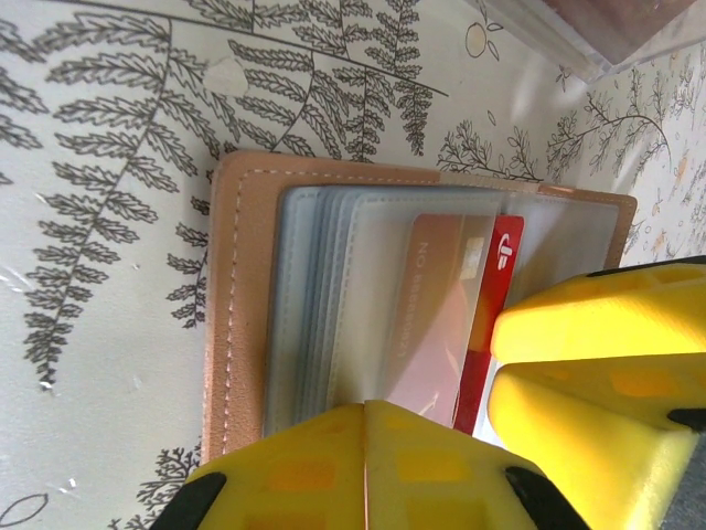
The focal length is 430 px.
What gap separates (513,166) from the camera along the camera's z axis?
135 mm

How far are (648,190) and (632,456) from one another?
211mm

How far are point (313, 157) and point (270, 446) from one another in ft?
0.175

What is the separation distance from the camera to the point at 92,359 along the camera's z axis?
0.068 metres

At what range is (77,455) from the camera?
70 mm

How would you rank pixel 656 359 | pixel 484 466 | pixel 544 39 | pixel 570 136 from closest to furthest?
pixel 484 466 < pixel 656 359 < pixel 544 39 < pixel 570 136

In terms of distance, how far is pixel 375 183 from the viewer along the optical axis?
0.296ft

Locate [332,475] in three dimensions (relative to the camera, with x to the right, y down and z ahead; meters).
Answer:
(-0.004, 0.031, 0.063)

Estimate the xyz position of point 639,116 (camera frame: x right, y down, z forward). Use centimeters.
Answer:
(12.9, -6.8, 19.4)

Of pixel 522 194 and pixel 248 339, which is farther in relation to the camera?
pixel 522 194

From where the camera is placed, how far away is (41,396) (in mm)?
64

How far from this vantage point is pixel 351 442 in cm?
7.2

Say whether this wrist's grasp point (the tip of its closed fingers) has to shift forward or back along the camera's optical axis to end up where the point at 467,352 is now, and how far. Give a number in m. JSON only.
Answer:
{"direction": "forward", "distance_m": 0.028}

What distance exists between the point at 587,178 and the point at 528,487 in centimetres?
15.2

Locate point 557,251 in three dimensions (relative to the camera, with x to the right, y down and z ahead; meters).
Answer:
(0.069, -0.005, 0.148)

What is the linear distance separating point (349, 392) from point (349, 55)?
0.224ft

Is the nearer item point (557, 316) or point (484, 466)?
point (484, 466)

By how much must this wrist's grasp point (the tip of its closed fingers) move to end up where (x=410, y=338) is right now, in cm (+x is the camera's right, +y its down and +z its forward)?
(1.1, -1.7, 0.7)

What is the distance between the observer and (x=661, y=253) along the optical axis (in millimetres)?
295

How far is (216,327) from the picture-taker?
0.244 feet

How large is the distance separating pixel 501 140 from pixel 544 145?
27 millimetres

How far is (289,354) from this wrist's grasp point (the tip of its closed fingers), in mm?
25

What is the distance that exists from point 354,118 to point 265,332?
47mm

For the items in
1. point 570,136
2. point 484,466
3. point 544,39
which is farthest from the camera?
point 570,136

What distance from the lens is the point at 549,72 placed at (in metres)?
0.134

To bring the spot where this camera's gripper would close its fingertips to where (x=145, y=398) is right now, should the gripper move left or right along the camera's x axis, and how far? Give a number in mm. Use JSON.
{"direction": "left", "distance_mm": 39}
